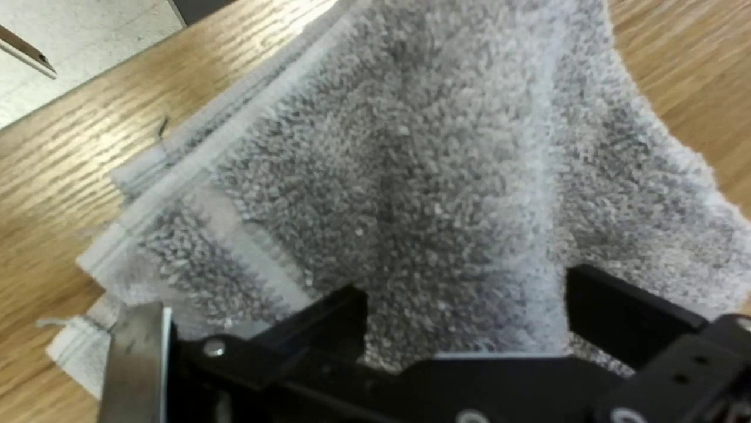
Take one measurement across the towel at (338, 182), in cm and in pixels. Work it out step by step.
True span ~ 19.8 cm
Edges: (113, 180), (717, 188)
Span in pixels = sqrt((717 - 113)**2 + (188 - 180)**2) = 604 px
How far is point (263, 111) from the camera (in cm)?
12.6
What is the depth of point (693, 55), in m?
0.158
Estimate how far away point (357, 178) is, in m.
0.131
